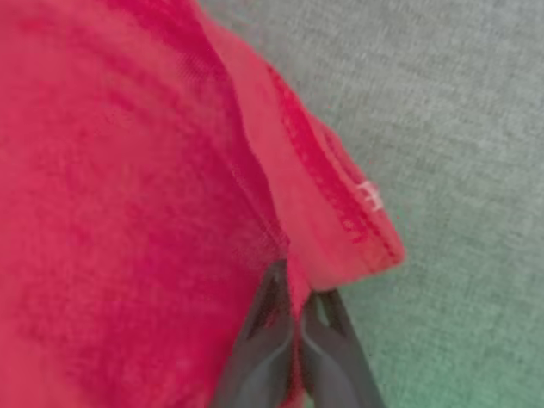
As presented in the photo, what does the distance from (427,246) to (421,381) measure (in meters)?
0.031

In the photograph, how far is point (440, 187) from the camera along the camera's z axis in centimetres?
10.3

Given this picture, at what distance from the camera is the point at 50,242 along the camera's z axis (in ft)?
0.340

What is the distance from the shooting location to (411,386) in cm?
10.0

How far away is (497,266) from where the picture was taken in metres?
0.102

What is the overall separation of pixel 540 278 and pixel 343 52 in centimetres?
7.3

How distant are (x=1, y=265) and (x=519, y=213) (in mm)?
125

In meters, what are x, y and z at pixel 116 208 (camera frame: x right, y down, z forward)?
(-0.037, 0.001, 0.103)

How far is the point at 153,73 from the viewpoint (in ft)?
0.343

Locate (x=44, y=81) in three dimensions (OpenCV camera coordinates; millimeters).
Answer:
(-57, -31, 108)

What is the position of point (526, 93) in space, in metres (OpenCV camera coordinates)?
(0.064, -0.028, 0.105)

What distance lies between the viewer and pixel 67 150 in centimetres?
10.6

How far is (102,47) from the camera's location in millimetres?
107

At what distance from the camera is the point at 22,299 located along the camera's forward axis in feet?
0.334

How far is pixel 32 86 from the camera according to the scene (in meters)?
0.108

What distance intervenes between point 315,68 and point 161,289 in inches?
2.54

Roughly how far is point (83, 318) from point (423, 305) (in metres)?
0.079
